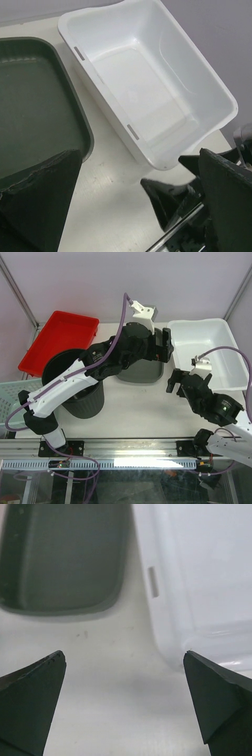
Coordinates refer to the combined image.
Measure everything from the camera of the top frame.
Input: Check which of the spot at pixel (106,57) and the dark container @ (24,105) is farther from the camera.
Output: It would be the spot at pixel (106,57).
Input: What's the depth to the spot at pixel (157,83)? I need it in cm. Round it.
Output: 66 centimeters, roughly.
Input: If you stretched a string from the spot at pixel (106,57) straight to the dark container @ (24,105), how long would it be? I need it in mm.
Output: About 275 millimeters.
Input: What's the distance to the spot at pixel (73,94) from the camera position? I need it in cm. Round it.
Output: Around 51 centimeters.
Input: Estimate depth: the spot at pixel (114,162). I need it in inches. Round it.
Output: 21 inches or so.
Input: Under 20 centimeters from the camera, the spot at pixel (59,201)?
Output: yep
